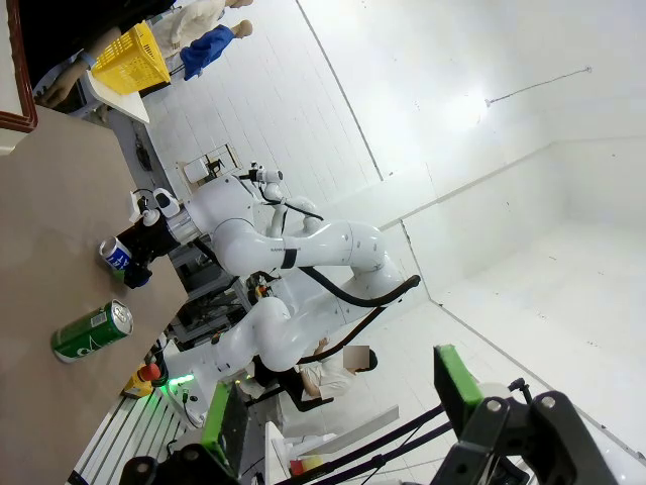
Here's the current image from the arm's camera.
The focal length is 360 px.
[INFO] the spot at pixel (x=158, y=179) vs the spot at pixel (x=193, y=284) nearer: The spot at pixel (x=193, y=284).
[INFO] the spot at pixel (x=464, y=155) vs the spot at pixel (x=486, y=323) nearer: The spot at pixel (x=486, y=323).
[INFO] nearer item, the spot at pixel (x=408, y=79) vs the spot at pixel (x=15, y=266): The spot at pixel (x=15, y=266).
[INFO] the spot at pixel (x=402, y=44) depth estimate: 12.9 feet.
